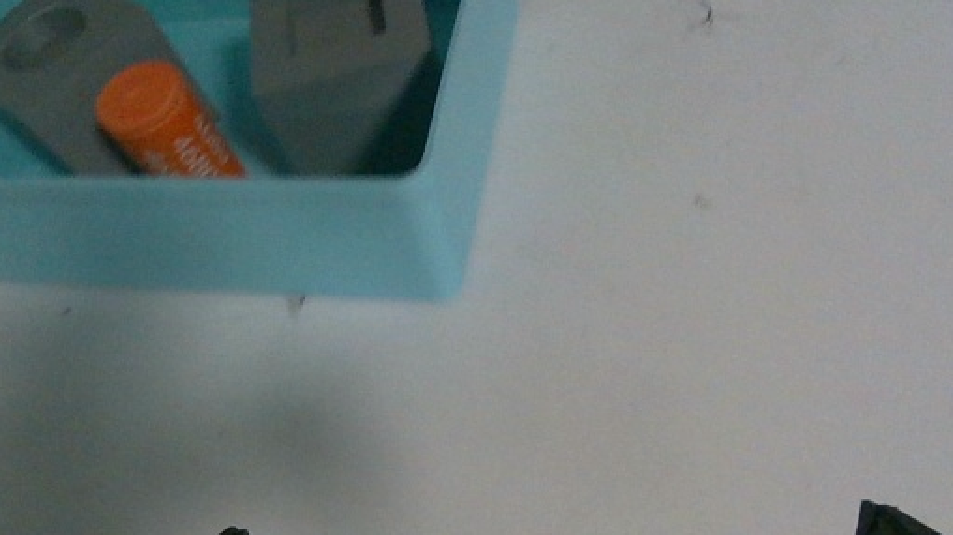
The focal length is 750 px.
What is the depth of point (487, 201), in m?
0.405
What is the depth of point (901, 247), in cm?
35.3
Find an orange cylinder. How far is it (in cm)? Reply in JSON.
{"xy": [161, 118], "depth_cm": 36.1}
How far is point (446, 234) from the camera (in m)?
0.338
